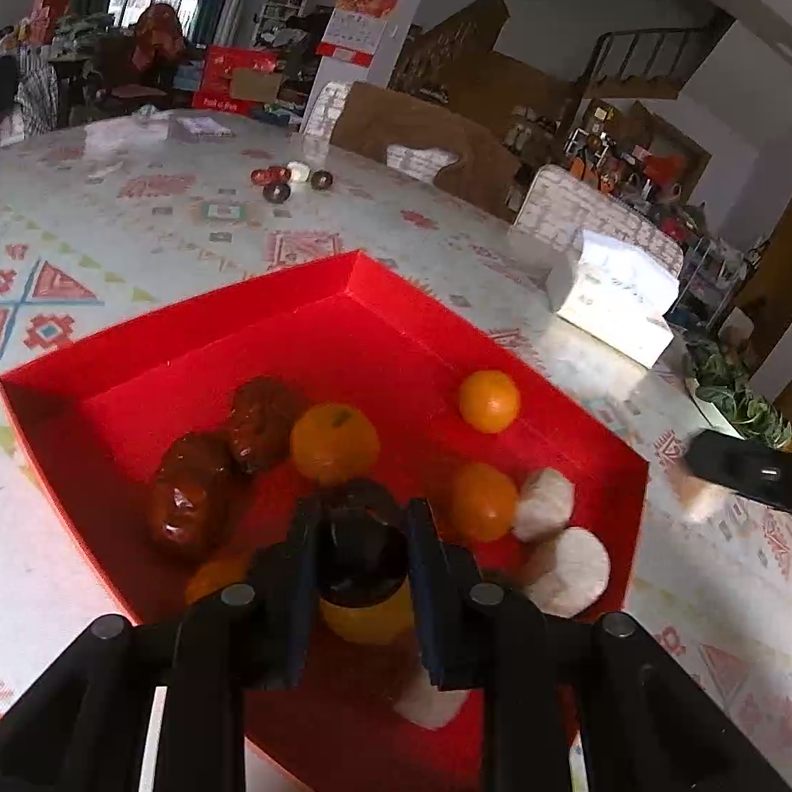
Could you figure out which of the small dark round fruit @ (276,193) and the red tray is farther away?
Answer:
small dark round fruit
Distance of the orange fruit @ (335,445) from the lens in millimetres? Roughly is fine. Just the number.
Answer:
162
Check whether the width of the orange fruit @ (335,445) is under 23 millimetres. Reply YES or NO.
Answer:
NO
